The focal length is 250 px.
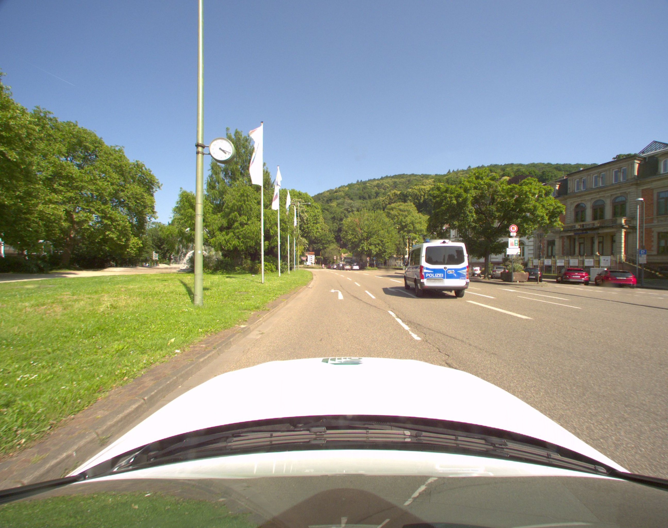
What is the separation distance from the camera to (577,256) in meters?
30.7

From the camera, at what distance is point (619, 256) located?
2701 centimetres

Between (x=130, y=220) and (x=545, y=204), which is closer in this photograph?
(x=545, y=204)

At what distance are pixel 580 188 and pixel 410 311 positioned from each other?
1551 inches

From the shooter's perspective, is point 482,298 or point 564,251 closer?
point 482,298

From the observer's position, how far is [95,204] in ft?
100

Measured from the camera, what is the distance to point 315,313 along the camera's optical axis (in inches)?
301

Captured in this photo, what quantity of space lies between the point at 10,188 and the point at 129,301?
64.7 ft

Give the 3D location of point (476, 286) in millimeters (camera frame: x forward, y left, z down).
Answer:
(16341, -9008, 1552)

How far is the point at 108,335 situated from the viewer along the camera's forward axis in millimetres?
4457

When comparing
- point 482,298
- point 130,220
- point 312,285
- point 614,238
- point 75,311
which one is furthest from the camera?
point 130,220

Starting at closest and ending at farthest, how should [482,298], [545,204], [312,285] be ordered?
[482,298]
[312,285]
[545,204]

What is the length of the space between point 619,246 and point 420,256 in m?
32.0

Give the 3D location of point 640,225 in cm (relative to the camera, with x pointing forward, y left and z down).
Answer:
(2730, -3292, -399)

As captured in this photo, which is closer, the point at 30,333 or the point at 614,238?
the point at 30,333

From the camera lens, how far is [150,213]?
4020 centimetres

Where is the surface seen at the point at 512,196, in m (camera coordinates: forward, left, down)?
(19.11, -13.31, -4.98)

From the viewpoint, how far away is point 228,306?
7.45 metres

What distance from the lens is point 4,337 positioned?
12.5 feet

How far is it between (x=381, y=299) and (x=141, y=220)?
46.6 metres

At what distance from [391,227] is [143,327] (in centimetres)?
7253

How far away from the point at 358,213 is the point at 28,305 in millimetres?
58185

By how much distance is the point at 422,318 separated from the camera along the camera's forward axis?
6642mm
